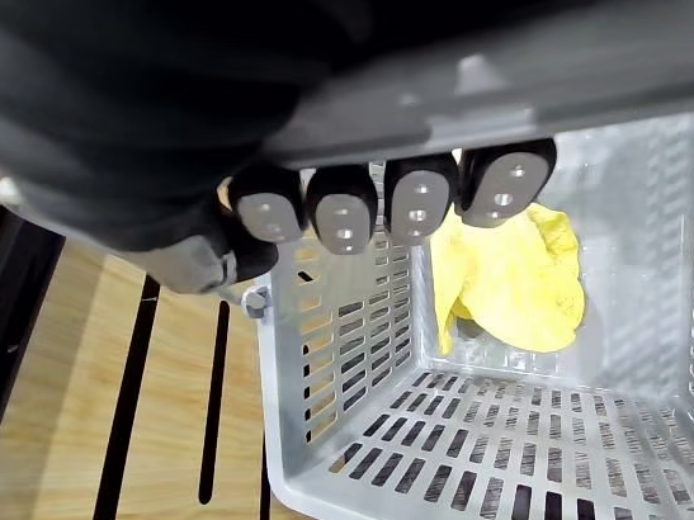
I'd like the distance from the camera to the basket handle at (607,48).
Looks like 52 mm.

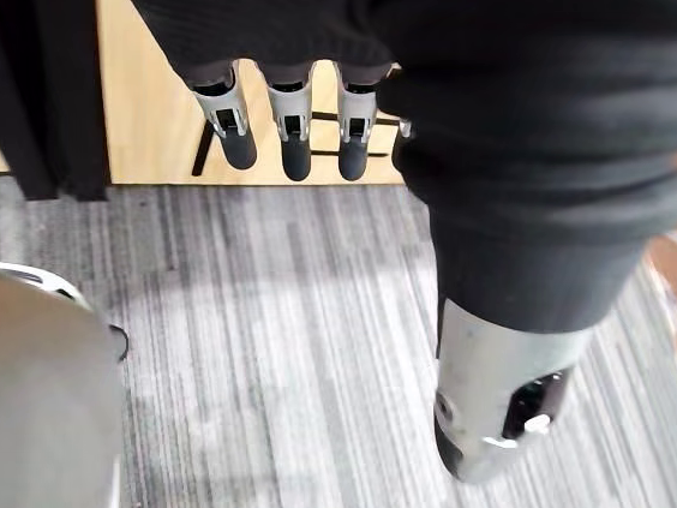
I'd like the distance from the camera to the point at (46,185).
Looks like 546 mm.

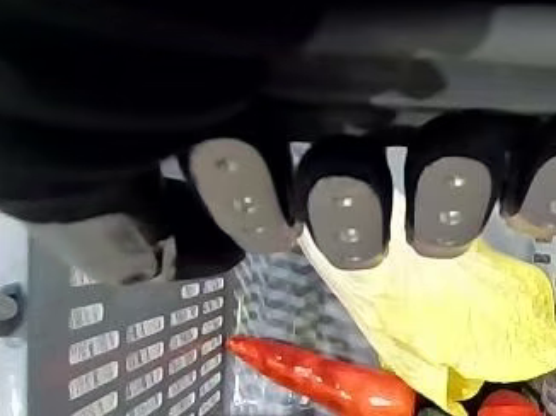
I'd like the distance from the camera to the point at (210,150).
Looks like 77 mm.

